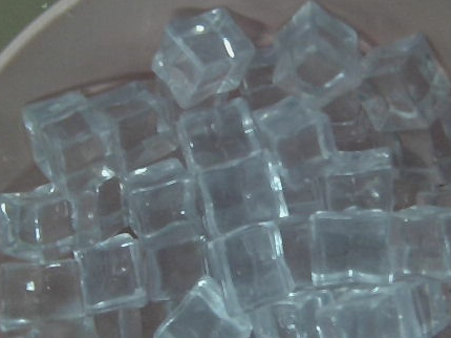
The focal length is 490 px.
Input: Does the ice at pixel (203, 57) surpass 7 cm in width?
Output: no
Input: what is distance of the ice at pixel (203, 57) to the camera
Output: Roughly 15.4 cm.
